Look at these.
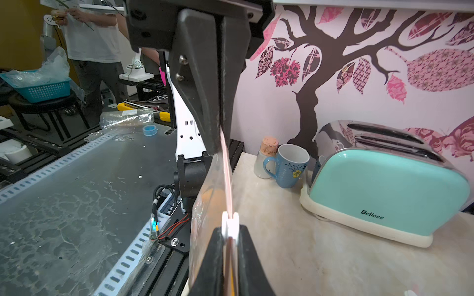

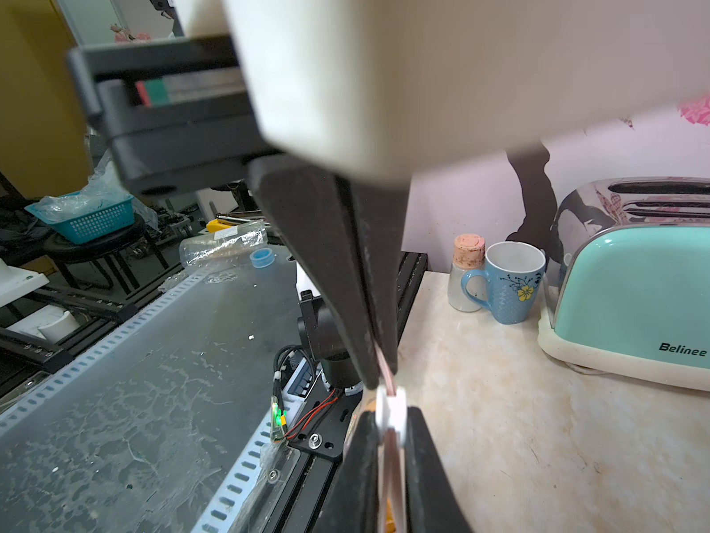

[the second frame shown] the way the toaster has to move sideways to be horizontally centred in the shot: left.
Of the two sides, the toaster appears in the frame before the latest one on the right.
